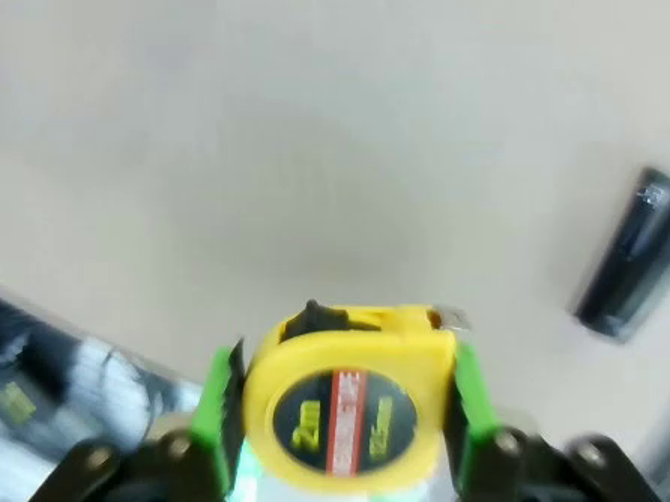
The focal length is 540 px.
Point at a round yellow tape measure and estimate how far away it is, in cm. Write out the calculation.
Pixel: (347, 384)
Opposite edges: (243, 395), (445, 400)
Span in the image = sqrt((445 - 243)^2 + (400 - 395)^2) = 202 px
True span ≈ 5.3 cm
Depth = focal length * true span / span in the image = 540 * 5.3 / 202 = 14.2 cm
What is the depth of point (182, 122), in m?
0.308
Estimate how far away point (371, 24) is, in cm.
29.9
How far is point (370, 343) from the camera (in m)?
0.134
